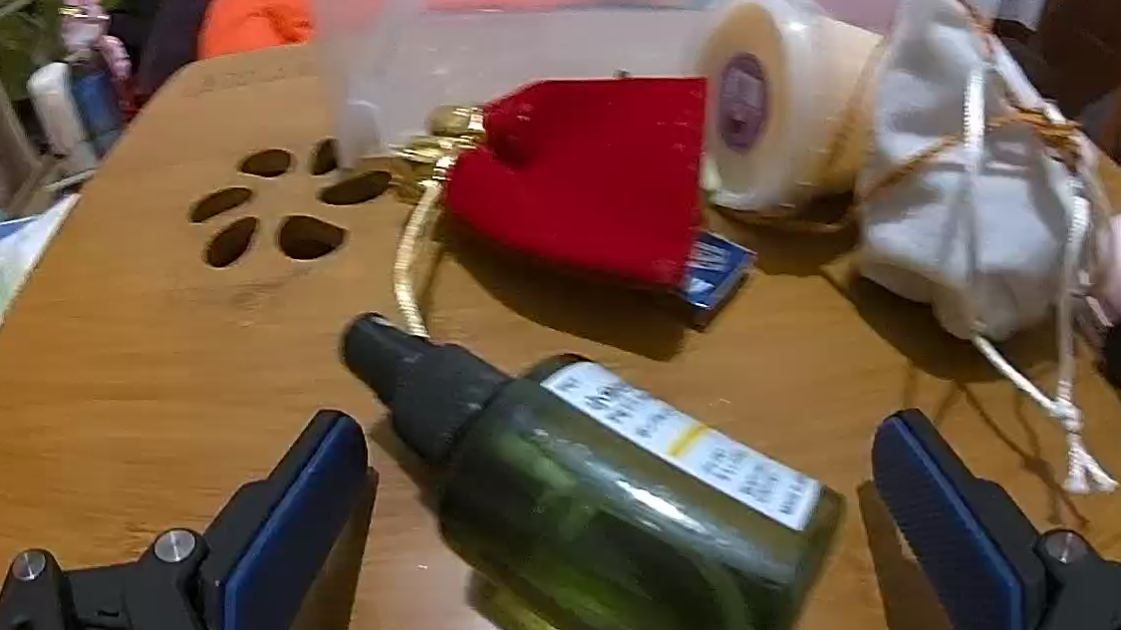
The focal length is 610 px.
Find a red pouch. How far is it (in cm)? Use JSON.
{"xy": [591, 186], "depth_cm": 15.6}
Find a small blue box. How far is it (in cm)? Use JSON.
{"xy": [720, 276], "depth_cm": 15.4}
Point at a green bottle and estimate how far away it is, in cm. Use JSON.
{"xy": [621, 535], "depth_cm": 7.6}
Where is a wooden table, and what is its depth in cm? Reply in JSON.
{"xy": [172, 396], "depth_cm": 12.0}
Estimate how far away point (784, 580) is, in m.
0.07
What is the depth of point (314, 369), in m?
0.13
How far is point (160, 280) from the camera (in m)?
0.15
